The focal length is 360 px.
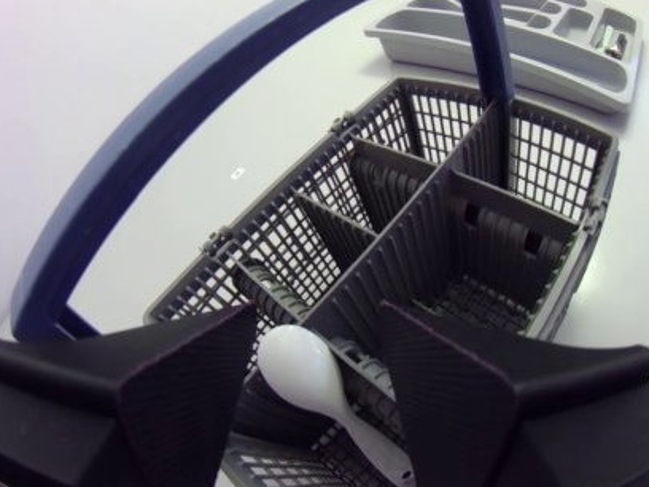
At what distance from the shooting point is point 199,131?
547mm

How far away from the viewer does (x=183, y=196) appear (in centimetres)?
44.4

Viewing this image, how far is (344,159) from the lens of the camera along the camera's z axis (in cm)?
21.4

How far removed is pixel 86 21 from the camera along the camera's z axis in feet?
1.341

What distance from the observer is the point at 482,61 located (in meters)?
0.152

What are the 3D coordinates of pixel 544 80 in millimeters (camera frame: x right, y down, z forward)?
(238, -170, 305)

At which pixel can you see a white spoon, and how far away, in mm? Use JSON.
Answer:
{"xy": [303, 377], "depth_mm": 129}

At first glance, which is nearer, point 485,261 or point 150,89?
point 485,261

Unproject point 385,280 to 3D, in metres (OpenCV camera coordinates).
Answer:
(0.028, 0.017, 0.165)

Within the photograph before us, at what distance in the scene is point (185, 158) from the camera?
20.00 inches

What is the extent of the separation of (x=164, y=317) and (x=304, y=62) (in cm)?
52.6

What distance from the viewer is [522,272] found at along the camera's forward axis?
0.561 feet

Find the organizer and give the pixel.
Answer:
[524,26]

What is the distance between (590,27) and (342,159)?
0.417 m

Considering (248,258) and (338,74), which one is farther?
(338,74)

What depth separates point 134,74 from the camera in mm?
512

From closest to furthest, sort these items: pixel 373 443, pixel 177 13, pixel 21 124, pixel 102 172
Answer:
pixel 102 172, pixel 373 443, pixel 21 124, pixel 177 13

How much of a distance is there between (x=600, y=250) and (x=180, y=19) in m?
0.694

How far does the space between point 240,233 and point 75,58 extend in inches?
20.49
